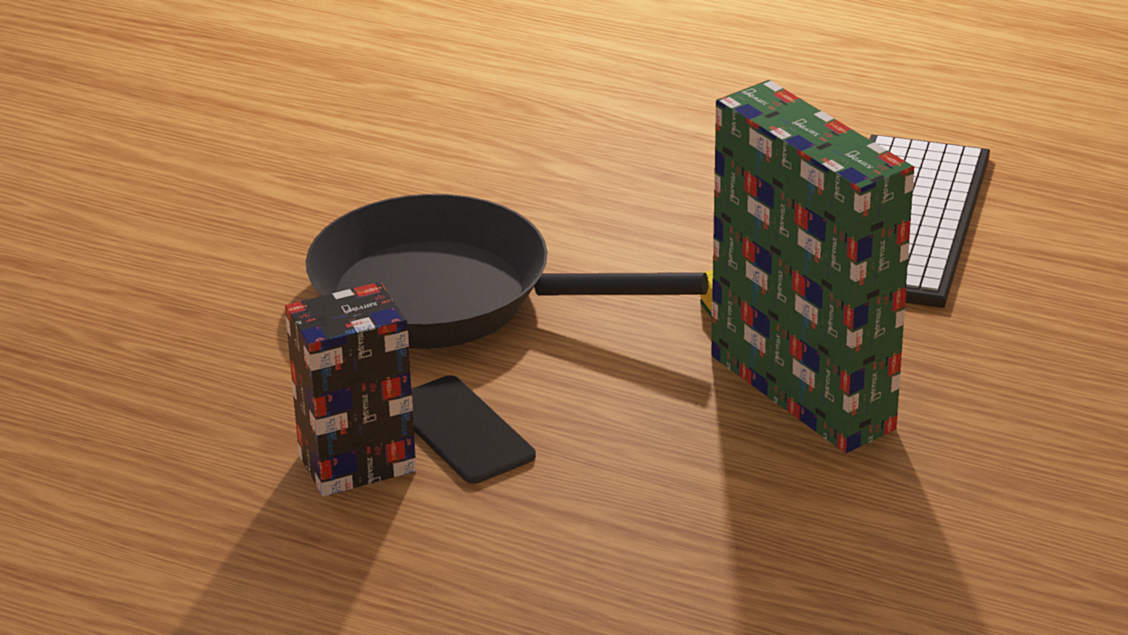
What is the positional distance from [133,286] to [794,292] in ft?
2.29

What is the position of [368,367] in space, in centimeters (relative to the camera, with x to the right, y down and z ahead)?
(-17.1, 4.3, 222.3)

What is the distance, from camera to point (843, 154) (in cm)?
220.7

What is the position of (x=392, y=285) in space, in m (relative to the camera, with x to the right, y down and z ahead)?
(-0.172, -0.032, 2.555)

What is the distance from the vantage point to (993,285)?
8.345ft

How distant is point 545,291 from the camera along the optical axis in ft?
8.16

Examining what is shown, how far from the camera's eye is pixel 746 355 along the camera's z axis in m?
2.40

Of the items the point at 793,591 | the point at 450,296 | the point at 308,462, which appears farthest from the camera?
the point at 450,296

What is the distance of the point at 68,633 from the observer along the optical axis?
2.13m

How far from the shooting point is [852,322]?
2.24 m

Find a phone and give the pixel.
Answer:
(466, 430)

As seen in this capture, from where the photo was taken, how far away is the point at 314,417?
223.2cm

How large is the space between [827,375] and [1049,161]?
57.3cm

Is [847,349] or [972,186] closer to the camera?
[847,349]

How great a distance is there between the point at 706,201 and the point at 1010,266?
330 millimetres

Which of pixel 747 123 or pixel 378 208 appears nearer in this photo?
pixel 747 123

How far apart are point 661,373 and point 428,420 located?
23.3 cm

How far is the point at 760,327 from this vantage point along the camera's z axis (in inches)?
92.95
